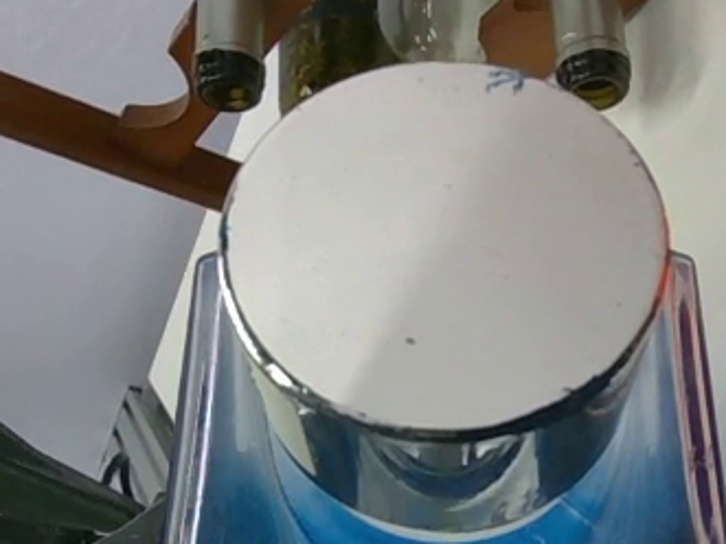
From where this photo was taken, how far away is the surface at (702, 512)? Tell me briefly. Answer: Depth: 9.1 cm.
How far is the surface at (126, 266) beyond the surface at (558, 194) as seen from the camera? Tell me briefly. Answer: About 84.4 cm further away.
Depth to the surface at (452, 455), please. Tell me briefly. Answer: Looks like 7.2 cm.
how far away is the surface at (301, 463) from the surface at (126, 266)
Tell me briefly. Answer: Around 86.1 cm, point to point.
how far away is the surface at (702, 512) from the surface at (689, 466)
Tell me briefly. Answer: Just about 0.5 cm.
